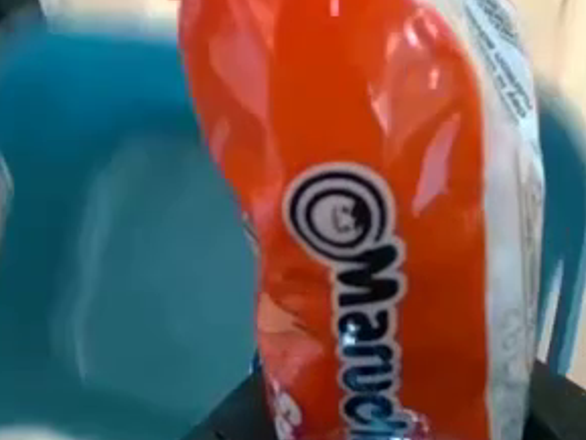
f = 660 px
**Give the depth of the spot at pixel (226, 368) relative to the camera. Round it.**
10 inches.

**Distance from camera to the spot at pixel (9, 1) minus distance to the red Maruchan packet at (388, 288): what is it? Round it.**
10 inches.

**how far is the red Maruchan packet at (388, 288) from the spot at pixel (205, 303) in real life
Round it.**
9 inches.

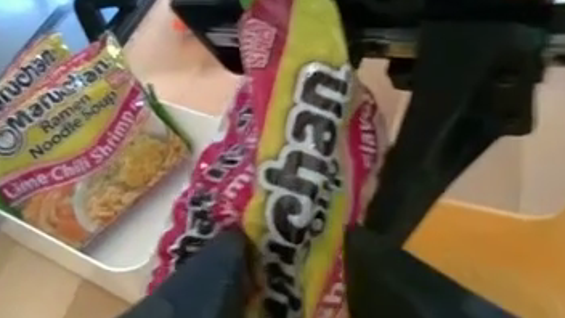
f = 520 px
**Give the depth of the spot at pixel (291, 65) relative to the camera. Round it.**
5 inches.

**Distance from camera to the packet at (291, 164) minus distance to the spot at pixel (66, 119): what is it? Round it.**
-9 inches.

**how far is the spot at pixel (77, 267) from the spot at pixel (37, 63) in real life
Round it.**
6 inches.

